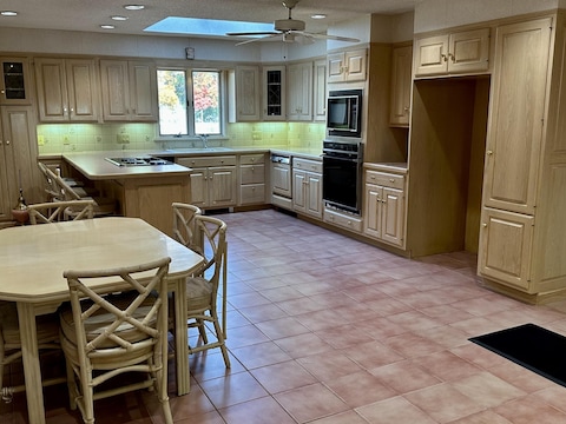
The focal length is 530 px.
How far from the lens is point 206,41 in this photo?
24.2ft

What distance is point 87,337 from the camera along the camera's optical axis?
2293 millimetres

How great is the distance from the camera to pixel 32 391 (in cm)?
241

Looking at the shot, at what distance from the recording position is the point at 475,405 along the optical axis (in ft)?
8.93

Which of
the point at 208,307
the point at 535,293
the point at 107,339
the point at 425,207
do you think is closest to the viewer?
the point at 107,339

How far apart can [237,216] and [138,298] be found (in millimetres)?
5185

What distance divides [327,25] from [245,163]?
2.23 meters

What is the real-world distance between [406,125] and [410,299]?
6.83 ft

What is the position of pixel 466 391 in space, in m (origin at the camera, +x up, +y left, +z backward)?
(-0.98, -0.99, -2.86)

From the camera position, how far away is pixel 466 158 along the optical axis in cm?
544

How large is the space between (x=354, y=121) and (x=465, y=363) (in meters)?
3.20

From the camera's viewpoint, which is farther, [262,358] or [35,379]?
[262,358]

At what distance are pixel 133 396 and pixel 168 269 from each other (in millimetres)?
924

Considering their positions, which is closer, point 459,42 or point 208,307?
point 208,307

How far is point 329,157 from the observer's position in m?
6.14

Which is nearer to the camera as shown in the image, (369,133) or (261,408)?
(261,408)

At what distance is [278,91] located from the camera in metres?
7.68

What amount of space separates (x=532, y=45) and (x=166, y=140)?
16.5 ft

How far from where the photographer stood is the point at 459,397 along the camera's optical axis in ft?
9.18

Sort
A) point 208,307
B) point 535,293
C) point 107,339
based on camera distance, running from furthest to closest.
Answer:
point 535,293
point 208,307
point 107,339

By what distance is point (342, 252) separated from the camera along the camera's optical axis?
5.58m

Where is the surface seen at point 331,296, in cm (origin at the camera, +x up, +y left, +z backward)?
(-68, -40, -427)

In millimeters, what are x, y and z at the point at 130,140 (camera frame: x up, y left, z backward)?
(990, 2118, -7283)
